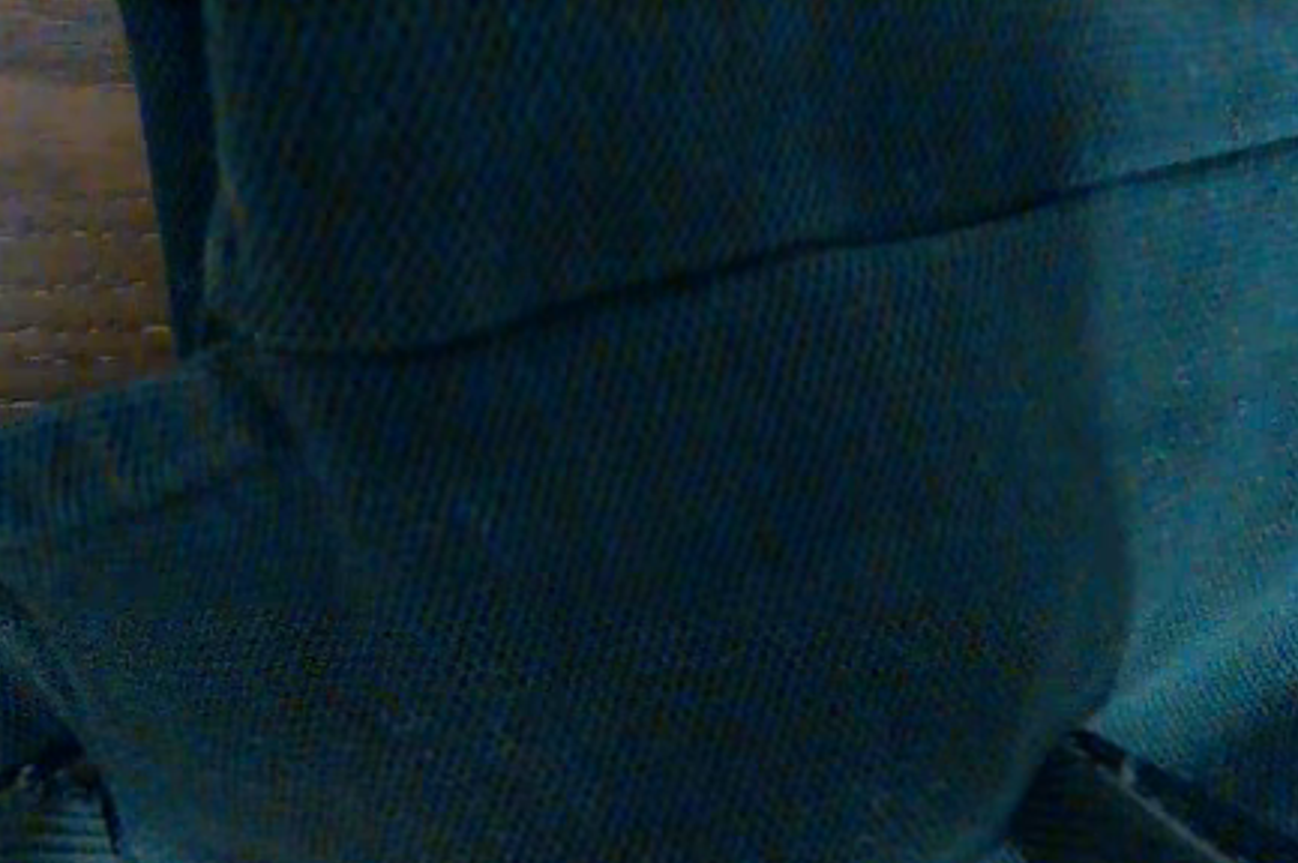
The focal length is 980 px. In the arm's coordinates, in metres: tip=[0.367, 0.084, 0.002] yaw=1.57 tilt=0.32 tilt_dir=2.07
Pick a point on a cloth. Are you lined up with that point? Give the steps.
Cloth: at (843, 394)
Going straight down, the gripper lands at: (564, 786)
Gap right in the image ≈ 0.025 m
Gap up in the image ≈ 0.039 m
Image right, in the arm's axes = (cos(yaw), sin(yaw)) = (cos(1.57), sin(1.57)) = (0.001, 1.000)
Image up, in the arm's axes = (-sin(yaw), cos(yaw)) = (-1.000, 0.001)
Move = gap right × image right + gap up × image up = 0.025 × (0.001, 1.000) + 0.039 × (-1.000, 0.001) = (-0.039, 0.025) m
New position = tip + move = (0.367, 0.084) + (-0.039, 0.025) = (0.328, 0.109) m
Length of the move = √((-0.039)² + 0.025²) = 0.046 m
Lined up (within 0.02 m)? 0.046 ≥ 0.02, so no
